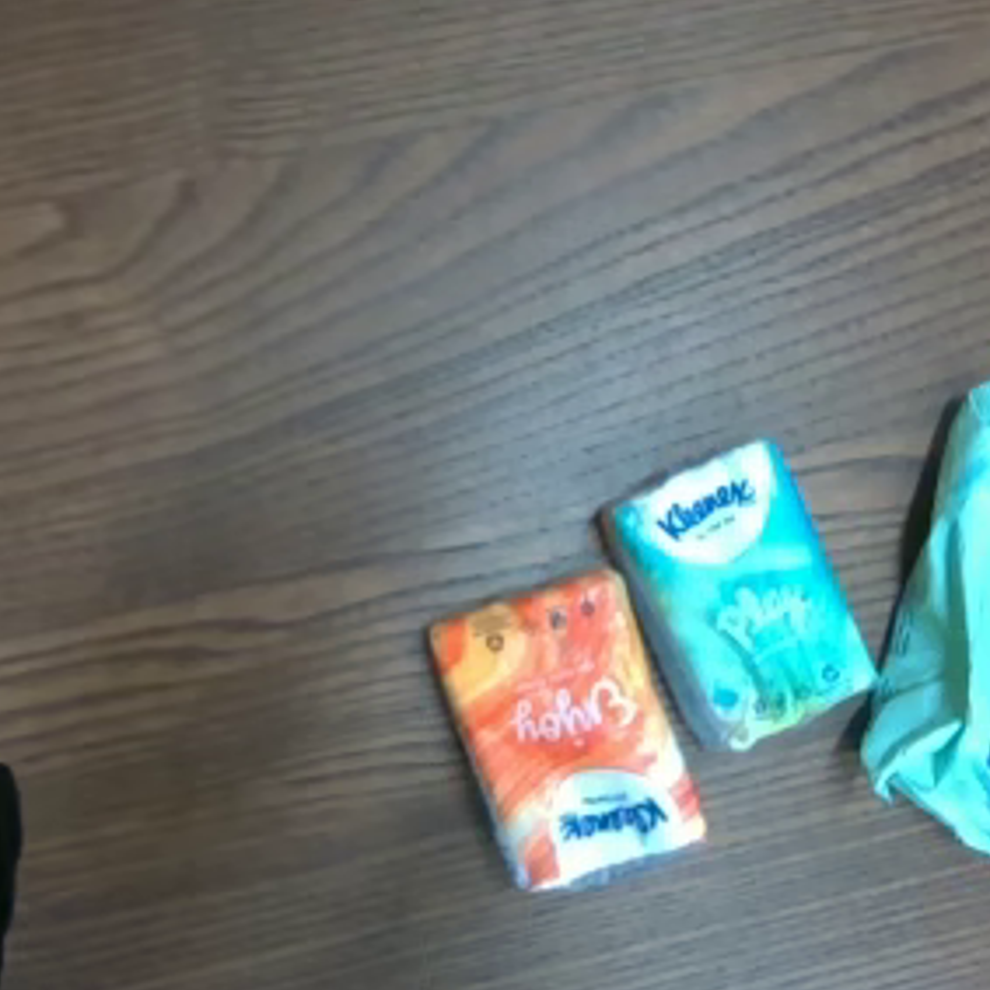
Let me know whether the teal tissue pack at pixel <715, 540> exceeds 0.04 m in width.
yes
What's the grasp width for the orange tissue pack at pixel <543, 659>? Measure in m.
0.051 m
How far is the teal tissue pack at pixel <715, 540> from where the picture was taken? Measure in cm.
30.2 cm
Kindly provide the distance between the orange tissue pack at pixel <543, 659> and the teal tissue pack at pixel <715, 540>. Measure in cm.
5.5 cm
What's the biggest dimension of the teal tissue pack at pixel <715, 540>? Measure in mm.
72 mm
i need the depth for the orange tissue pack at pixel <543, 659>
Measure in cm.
29.3 cm
